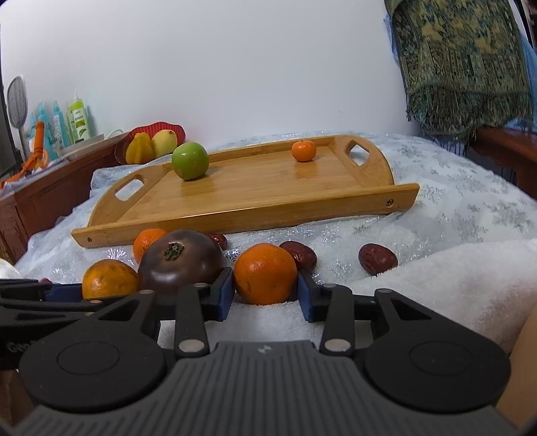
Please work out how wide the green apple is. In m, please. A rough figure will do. 0.06 metres.
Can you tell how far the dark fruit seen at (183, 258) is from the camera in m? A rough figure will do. 0.15 metres.
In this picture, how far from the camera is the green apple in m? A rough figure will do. 0.35 metres.
